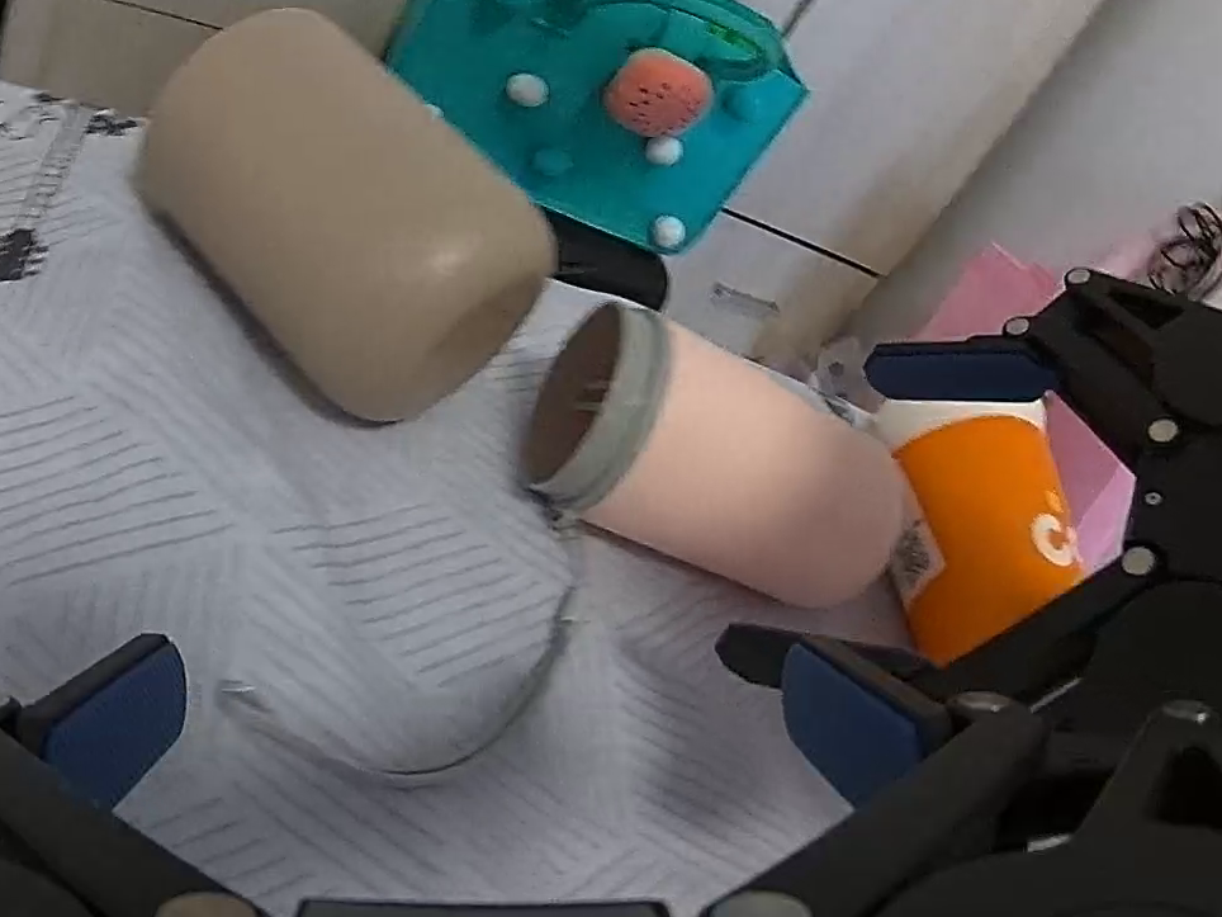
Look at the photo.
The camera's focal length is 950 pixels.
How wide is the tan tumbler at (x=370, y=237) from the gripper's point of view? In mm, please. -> I'd put it at 71 mm.
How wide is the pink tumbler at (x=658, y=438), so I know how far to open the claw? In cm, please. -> Around 6 cm, I'd say.
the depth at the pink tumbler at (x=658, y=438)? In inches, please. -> Depth: 9 in.
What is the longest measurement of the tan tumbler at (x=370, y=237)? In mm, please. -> Approximately 117 mm.
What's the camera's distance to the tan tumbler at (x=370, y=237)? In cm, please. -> I'd say 22 cm.
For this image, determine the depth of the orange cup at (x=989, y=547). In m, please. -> The camera is 0.29 m from the orange cup at (x=989, y=547).
